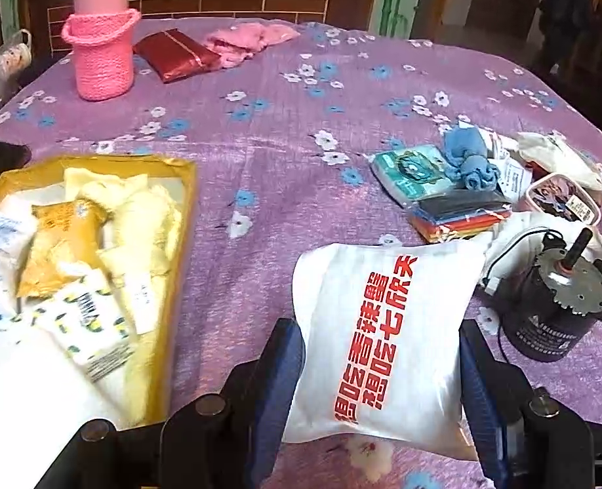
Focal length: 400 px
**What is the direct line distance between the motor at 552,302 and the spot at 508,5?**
approx. 497 cm

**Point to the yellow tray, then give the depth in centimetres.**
178,230, 23 cm

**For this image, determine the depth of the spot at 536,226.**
approx. 25 cm

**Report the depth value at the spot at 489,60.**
approx. 69 cm

